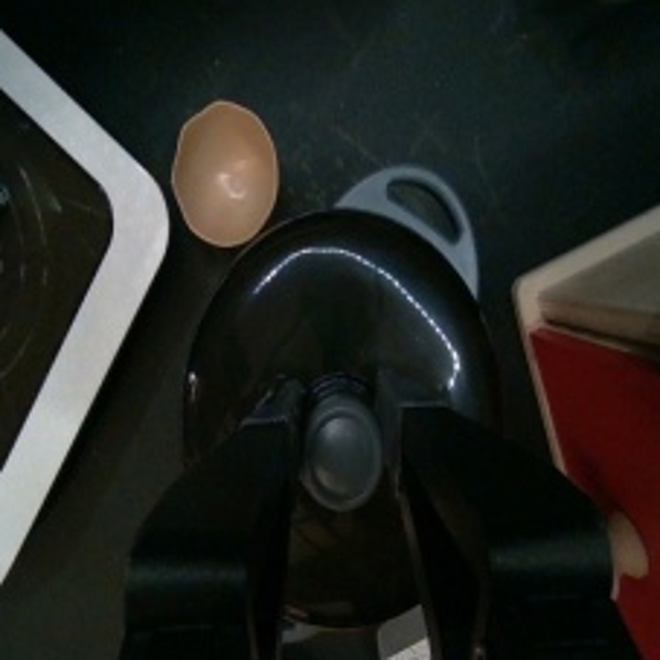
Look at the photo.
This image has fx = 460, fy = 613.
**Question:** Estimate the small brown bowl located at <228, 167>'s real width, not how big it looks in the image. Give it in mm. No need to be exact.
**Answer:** Around 44 mm

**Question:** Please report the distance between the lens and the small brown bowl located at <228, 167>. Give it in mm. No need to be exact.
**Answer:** Around 198 mm

